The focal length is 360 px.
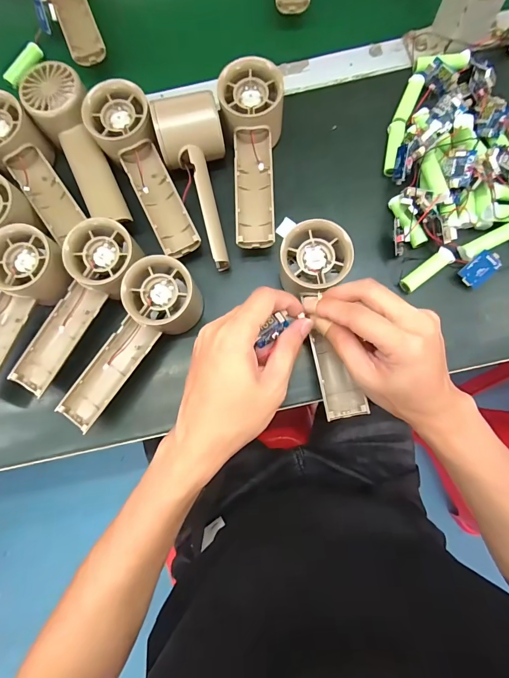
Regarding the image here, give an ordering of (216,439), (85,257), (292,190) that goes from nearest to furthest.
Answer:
(216,439) < (85,257) < (292,190)

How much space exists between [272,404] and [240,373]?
34 millimetres

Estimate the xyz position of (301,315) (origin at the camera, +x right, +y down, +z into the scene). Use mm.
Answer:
(35, -17, 272)

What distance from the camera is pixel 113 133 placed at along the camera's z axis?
0.318 meters

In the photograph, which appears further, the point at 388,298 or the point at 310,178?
the point at 310,178

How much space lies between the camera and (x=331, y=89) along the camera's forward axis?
373 mm

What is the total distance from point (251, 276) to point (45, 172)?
21.6 centimetres

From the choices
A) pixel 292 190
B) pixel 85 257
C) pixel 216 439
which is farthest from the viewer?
pixel 292 190

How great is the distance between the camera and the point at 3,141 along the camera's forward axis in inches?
12.51

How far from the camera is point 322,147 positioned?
1.172 ft

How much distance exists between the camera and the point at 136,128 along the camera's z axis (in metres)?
0.313

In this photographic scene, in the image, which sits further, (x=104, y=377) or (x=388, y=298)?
(x=104, y=377)

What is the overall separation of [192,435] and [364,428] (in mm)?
341

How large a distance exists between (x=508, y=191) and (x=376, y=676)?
0.389 metres

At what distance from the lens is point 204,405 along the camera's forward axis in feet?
0.762

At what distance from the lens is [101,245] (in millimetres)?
304

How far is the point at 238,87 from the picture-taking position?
1.042ft

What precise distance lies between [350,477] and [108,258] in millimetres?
389

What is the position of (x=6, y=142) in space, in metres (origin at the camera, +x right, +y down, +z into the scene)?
(-0.218, -0.172, 0.318)

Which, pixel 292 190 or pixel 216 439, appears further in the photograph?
pixel 292 190

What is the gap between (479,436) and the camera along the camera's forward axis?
283mm

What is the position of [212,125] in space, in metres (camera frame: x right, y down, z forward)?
(-0.037, -0.186, 0.315)

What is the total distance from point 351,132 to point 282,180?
0.274ft
